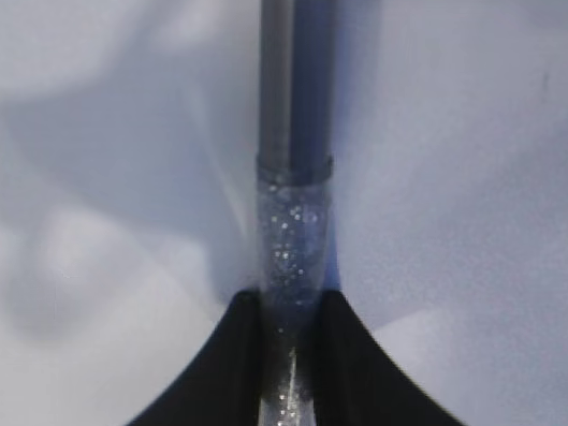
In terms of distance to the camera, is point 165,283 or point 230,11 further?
point 165,283

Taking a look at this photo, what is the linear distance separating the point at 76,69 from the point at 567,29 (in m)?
0.087

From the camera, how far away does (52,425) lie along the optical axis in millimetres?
141

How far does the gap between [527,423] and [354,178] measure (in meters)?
0.085

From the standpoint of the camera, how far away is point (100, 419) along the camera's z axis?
140 mm

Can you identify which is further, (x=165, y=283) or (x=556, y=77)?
(x=165, y=283)

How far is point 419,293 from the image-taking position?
0.391ft

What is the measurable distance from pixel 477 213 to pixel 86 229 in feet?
0.268

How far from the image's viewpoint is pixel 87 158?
0.342ft

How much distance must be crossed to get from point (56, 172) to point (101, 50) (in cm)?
2.7

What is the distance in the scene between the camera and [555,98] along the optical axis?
97 millimetres

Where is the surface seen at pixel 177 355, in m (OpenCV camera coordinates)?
(-0.026, 0.034, 0.129)

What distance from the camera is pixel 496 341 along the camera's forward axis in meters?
0.125

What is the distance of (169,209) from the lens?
0.109 m

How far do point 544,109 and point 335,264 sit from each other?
5.1 centimetres

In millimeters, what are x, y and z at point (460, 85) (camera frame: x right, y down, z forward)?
(32, -23, 96)

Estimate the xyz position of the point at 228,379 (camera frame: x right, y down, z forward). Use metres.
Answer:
(-0.009, 0.026, 0.083)

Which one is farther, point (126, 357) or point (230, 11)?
point (126, 357)

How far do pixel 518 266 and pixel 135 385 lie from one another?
9.5 cm

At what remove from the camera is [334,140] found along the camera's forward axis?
10.2 centimetres

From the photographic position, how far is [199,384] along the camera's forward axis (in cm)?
8.1
